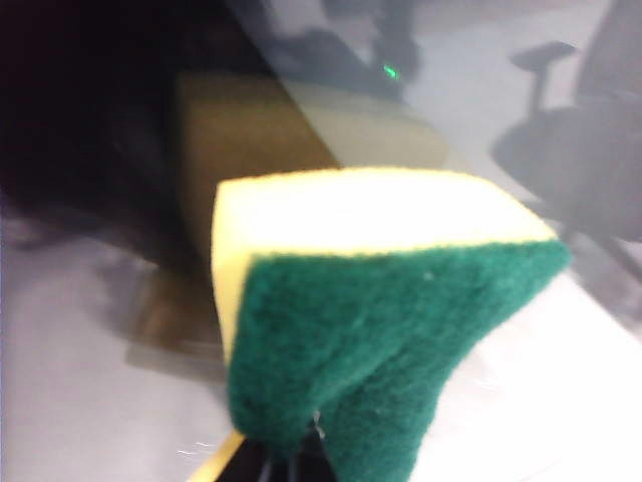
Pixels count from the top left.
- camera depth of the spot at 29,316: 0.58 metres
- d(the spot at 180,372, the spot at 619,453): 0.48 metres
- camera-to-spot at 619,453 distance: 0.47 metres
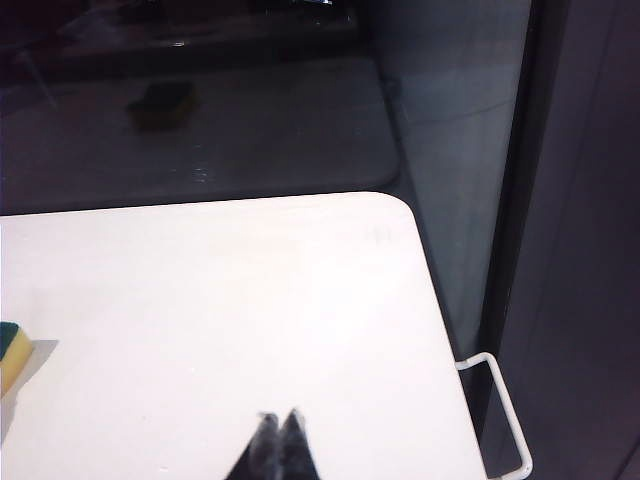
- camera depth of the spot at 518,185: 0.45 metres
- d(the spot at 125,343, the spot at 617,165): 0.42 metres
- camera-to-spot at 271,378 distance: 0.29 metres
